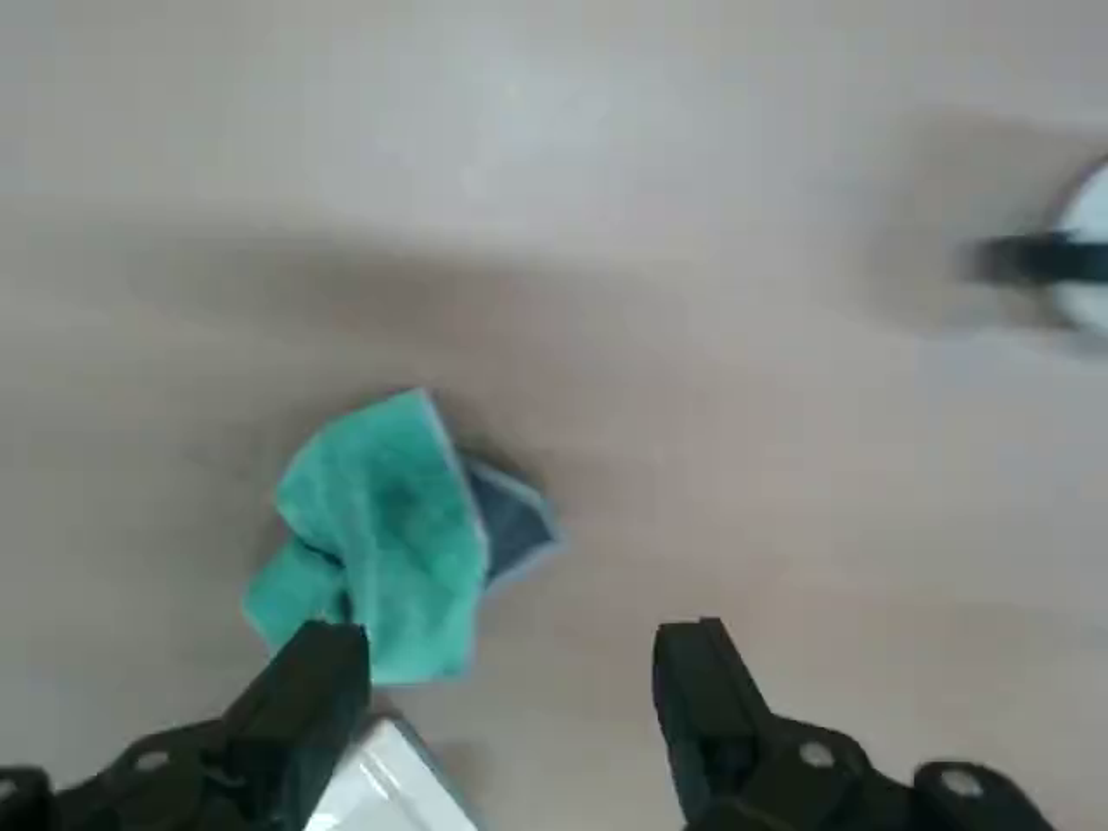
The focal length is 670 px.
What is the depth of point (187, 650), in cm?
32.2
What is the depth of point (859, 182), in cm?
29.1
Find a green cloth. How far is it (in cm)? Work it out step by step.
Position in the image: (386, 553)
Edge pixels: (276, 499), (486, 563)
Apparent size = √((486 - 276)² + (563 - 499)²) = 220 px
Actual size ≈ 9.2 cm
Distance = focal length · actual size / apparent size = 670 · 9.2 / 220 = 28.0 cm
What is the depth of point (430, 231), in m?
0.27
